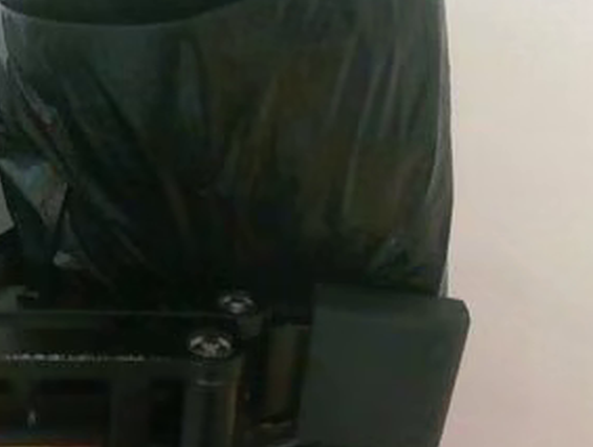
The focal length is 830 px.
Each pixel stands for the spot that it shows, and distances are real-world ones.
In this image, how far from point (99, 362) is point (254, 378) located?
0.021 m

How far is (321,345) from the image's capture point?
0.095 metres

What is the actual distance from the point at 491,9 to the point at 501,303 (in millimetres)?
79

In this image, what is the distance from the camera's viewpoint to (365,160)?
3.68 inches

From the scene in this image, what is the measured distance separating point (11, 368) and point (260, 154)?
34 mm

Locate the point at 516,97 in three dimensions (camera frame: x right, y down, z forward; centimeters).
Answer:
(5.4, -3.1, 21.1)

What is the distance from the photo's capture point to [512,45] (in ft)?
0.681

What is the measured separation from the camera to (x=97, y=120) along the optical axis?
0.087m

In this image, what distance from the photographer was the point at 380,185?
0.314 ft

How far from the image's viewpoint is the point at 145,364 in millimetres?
84

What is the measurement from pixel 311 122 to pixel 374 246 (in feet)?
0.059

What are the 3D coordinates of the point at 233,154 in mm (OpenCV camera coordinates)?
(-7, -7, 88)

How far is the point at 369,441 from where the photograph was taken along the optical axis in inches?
4.05

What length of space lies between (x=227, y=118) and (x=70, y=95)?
0.017 metres

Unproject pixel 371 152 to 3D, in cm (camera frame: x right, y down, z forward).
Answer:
(0.8, -0.8, 9.3)

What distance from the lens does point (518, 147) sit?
21.6 cm

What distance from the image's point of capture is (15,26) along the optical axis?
85mm

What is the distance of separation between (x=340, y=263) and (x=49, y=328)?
0.113ft
